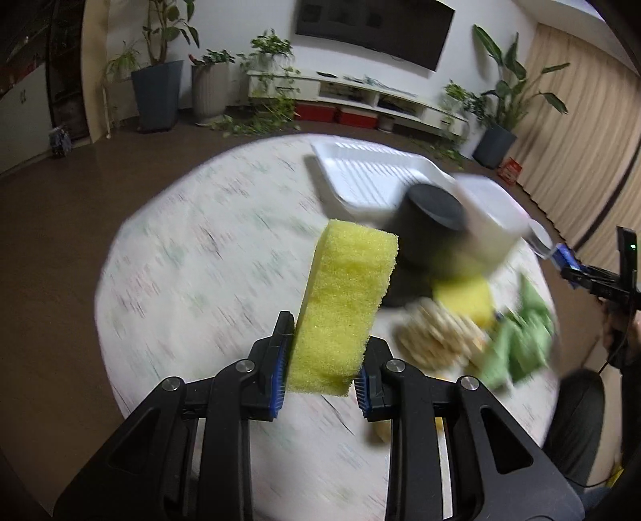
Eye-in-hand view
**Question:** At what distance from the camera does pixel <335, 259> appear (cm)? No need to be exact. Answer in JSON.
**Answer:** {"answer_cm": 9}

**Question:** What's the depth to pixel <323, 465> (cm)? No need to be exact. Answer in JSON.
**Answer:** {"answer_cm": 14}

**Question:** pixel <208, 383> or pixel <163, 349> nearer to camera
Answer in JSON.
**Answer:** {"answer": "pixel <208, 383>"}

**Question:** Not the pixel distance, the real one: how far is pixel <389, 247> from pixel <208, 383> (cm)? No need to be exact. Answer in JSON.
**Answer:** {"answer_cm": 8}

